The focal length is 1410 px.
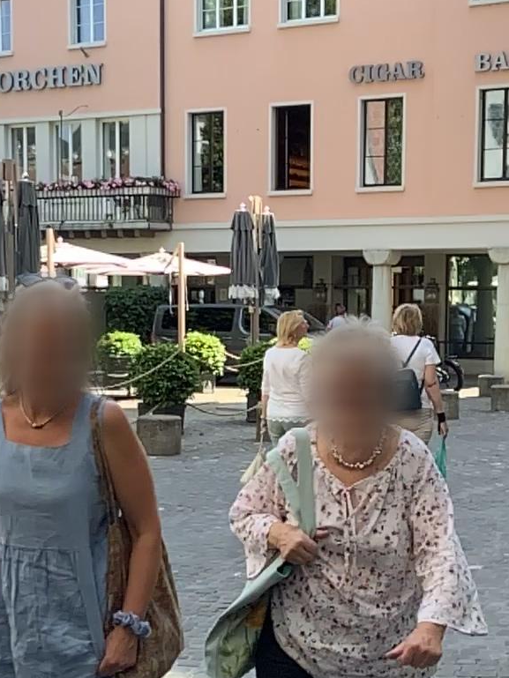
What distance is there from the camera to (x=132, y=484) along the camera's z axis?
3233mm

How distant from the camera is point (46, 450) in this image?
3.10 meters

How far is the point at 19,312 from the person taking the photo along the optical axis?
3075 millimetres

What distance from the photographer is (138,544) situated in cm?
319

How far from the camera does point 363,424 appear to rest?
3327 millimetres

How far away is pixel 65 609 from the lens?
3084 mm

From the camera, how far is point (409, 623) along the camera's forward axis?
131 inches
